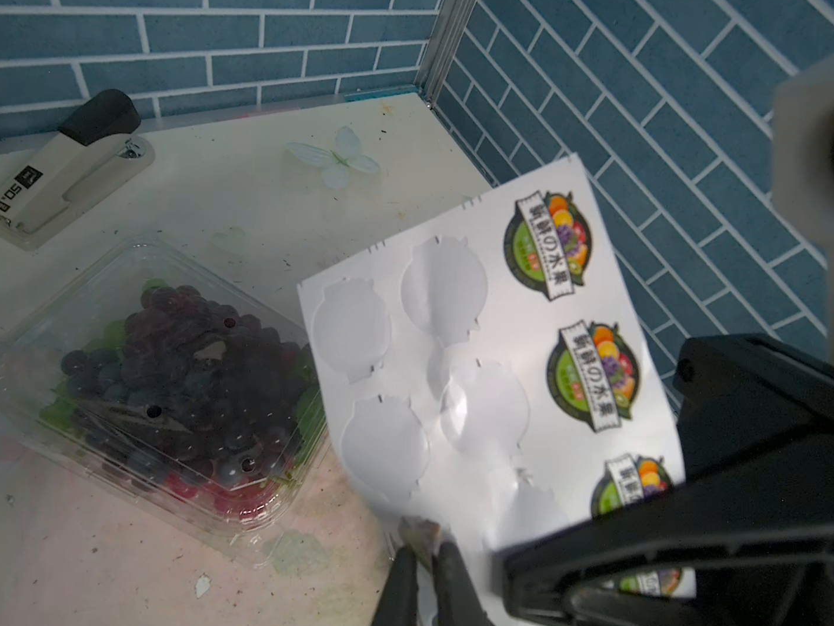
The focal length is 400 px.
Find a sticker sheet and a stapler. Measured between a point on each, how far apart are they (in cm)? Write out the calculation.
Sticker sheet: at (500, 418), depth ~ 9.2 cm
Stapler: at (96, 153), depth ~ 34.9 cm
Offset in the image plane ~ 34.8 cm
Depth offset = 34.9 - 9.2 = 25.7 cm
Total distance = sqrt(offset in the image plane**2 + depth offset**2) = sqrt(34.8**2 + 25.7**2) = 43.3 cm
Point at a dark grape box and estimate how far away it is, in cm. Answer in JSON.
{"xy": [154, 379], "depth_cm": 25.3}
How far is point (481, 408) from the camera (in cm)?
9.3
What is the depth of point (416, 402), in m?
0.10
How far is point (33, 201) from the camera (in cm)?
32.2
